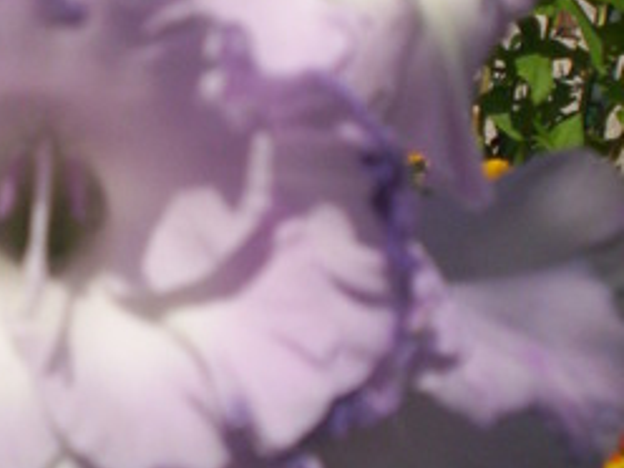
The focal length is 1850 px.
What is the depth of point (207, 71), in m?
0.283
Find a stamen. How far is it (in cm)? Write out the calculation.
Pixel: (39, 220)
Edges: (31, 303), (46, 139)
Size in the image = √((46 - 31)² + (303 - 139)²) = 165 px
Real size ≈ 2.7 cm
Depth = focal length · real size / size in the image = 1850 · 2.7 / 165 = 30.3 cm
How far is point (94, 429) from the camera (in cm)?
30.1
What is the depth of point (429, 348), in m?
0.316
